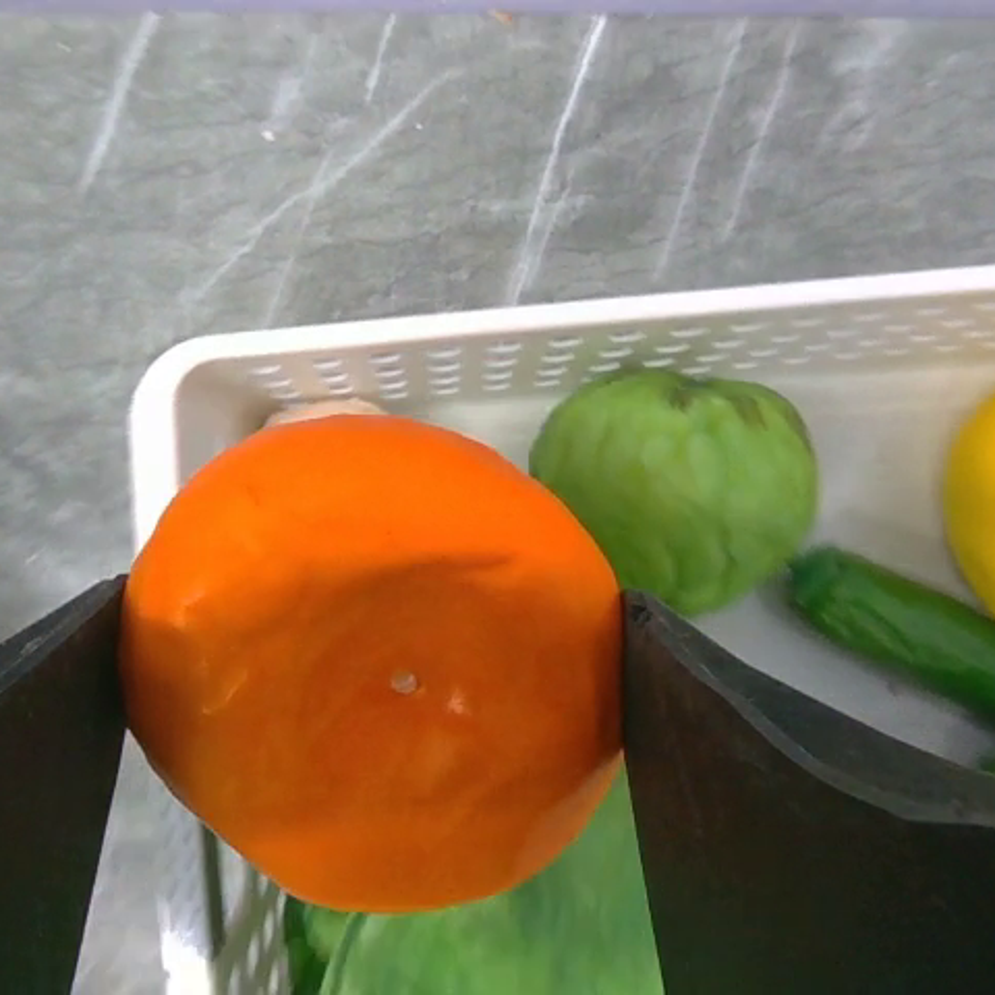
Measure the width of the orange at (374, 602) from the image. Answer in m.
Answer:
0.073 m.
Given the white basket and the orange at (374, 602), return the one farther from the camera.
Answer:
The white basket.
